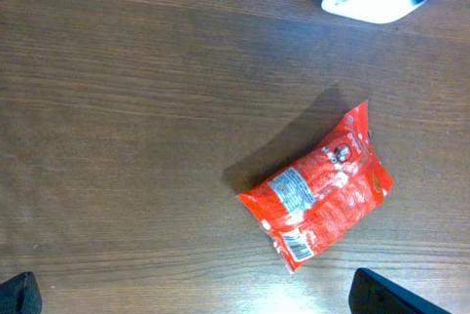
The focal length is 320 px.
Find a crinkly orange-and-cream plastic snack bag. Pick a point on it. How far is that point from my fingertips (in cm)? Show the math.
Where the fingertips would meet: at (194, 288), depth: about 9.5 cm
Crinkly orange-and-cream plastic snack bag: at (318, 195), depth: about 31.2 cm
Forward = object depth - fingertip depth = 31.2 - 9.5 = 21.7 cm
Right of the fingertips: about 12.0 cm
Down from the fingertips: about -1.5 cm
Distance = sqrt(forward^2 + right^2 + down^2) = sqrt(21.7^2 + 12.0^2 + (-1.5)^2) = 24.8 cm
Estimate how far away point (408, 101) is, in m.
0.362
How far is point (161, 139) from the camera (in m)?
0.317
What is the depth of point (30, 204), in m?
0.302
